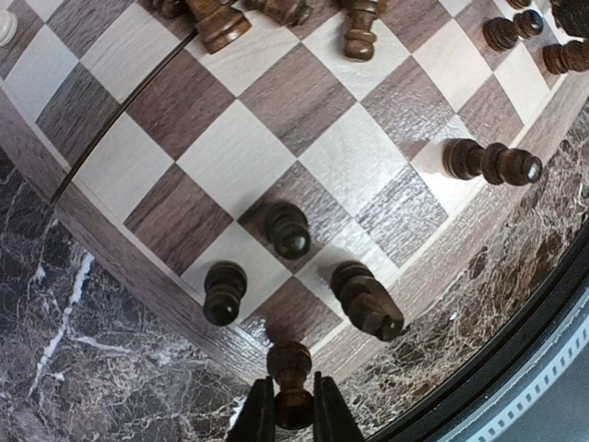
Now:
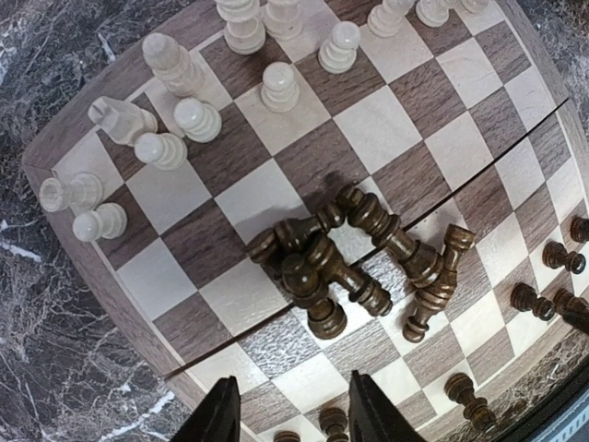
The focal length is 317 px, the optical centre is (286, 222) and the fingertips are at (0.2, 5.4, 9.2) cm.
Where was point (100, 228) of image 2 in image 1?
out of view
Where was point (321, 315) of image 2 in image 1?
[207, 9]
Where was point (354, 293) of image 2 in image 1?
out of view
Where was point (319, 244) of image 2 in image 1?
out of view
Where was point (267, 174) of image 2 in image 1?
out of view
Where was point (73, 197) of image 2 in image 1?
out of view
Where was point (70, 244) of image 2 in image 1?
out of view
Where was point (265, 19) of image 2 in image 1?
out of view
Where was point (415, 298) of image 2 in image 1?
[346, 15]
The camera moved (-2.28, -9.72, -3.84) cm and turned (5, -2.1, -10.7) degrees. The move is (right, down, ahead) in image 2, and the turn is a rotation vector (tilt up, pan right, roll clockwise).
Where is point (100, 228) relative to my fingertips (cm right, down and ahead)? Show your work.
Same point in image 1: out of view, so can't triangulate
Estimated depth ≈ 11.4 cm
Right of the camera ≈ -7.6 cm
Down from the camera ≈ 0.2 cm
Offset = (right, down, depth) - fingertips = (-7.6, 0.2, 11.4) - (0.2, 5.4, 9.2) = (-7.8, -5.2, 2.2) cm
Would closing now pinch that exact spot? no
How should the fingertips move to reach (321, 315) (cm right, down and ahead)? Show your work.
Same point in image 1: (207, 9)
Lens distortion: too large to triangulate
Estimated depth ≈ 12.4 cm
Right of the camera = (x - centre x) · depth / focal length = (321 - 286) · 12.4 / 317 = 1.4 cm
Down from the camera = (y - centre y) · depth / focal length = (315 - 222) · 12.4 / 317 = 3.6 cm
Offset = (right, down, depth) - fingertips = (1.4, 3.6, 12.4) - (0.2, 5.4, 9.2) = (1.2, -1.8, 3.2) cm
Would closing now pinch that exact spot? no
